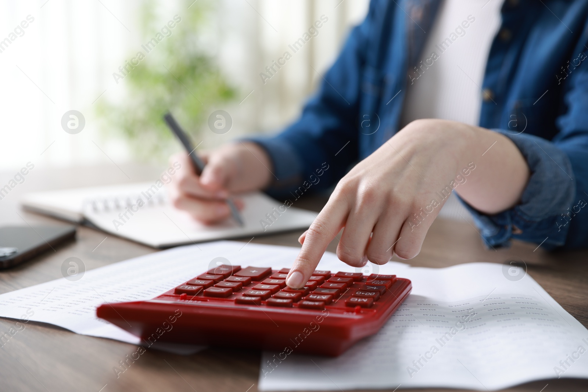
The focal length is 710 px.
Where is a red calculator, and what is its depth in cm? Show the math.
Position in the image: (266, 309)
Edge pixels: (99, 317), (407, 295)
Size in the image = sqrt((407 - 99)**2 + (317 - 295)**2) = 309 px
Actual size ~ 16.5 cm
Depth = focal length * actual size / size in the image = 710 * 16.5 / 309 = 37.9 cm
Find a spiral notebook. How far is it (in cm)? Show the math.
Position in the image: (159, 215)
Edge pixels: (20, 201), (310, 223)
Size in the image = sqrt((310 - 20)**2 + (223 - 201)**2) = 291 px
Actual size ~ 27.4 cm
Depth = focal length * actual size / size in the image = 710 * 27.4 / 291 = 66.9 cm
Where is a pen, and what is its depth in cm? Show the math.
Position in the image: (196, 159)
Edge pixels: (166, 114), (243, 225)
Size in the image = sqrt((243 - 166)**2 + (225 - 114)**2) = 135 px
Actual size ~ 13.1 cm
Depth = focal length * actual size / size in the image = 710 * 13.1 / 135 = 68.9 cm
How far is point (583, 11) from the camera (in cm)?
69.8
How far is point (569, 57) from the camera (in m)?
0.710
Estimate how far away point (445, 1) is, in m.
0.884
